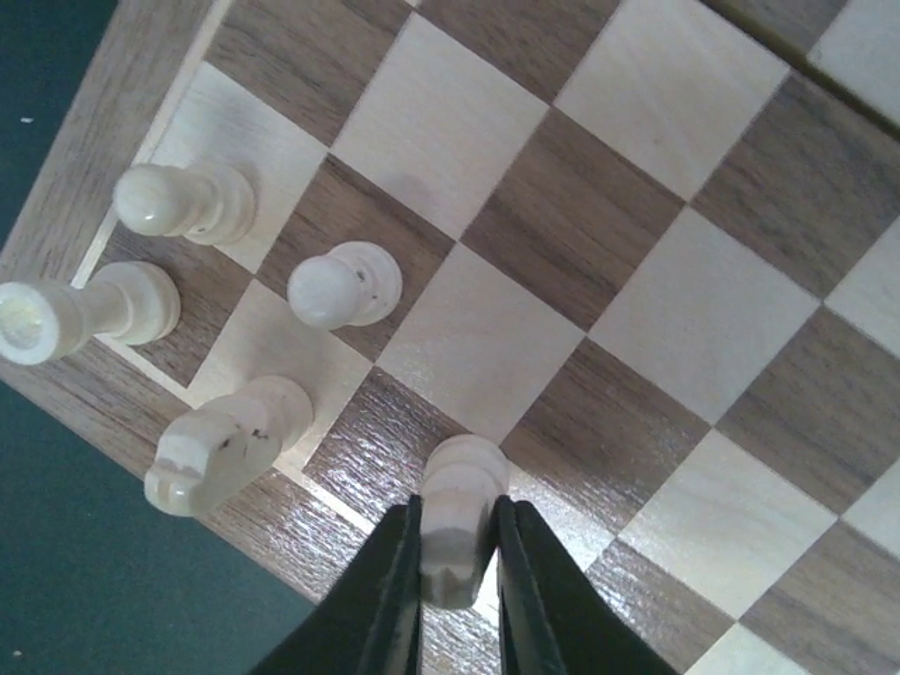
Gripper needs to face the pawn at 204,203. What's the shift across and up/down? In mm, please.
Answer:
45 millimeters left; 51 millimeters up.
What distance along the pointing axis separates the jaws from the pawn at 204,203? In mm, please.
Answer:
23 millimeters.
